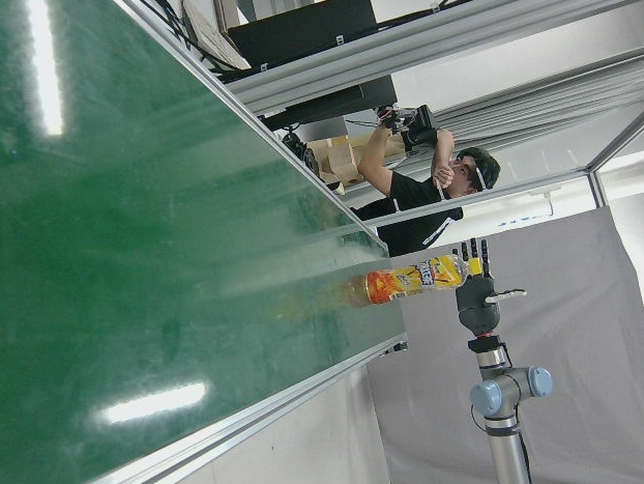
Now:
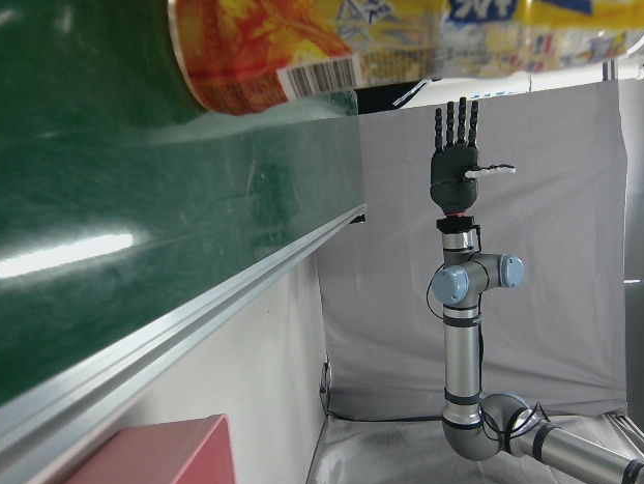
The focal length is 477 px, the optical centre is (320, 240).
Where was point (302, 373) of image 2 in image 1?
out of view
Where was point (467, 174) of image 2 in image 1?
[487, 300]
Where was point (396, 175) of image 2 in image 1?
[430, 305]
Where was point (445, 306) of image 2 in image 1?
[486, 418]
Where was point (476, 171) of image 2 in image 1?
[494, 297]
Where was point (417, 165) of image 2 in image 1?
[448, 295]
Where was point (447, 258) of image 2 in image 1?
[483, 375]
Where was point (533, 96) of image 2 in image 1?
[539, 227]
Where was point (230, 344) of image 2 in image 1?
[302, 459]
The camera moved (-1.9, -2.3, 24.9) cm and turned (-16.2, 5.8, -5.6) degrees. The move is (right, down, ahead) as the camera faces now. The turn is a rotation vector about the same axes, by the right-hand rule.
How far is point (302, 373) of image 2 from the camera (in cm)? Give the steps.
Match in image 1: out of view, so can't triangulate
Estimated depth: about 126.6 cm
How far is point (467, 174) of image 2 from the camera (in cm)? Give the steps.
Match in image 1: (487, 300)
Lens distortion: small
With the camera's turn undone = (487, 300) rotated by (16.2, -5.8, 5.6) degrees = (434, 178)
Parallax in x = 434 - 467 = -33 px
Pixels from centre = 434 - 320 = 114 px
Depth = (focal length * move right - pixels from centre * move ahead) / parallax = (477 * (-1.9) - 114 * 24.9) / (-33) = (-906.3 - 2838.6) / (-33) = -3744.9 / (-33) = 113.5 cm
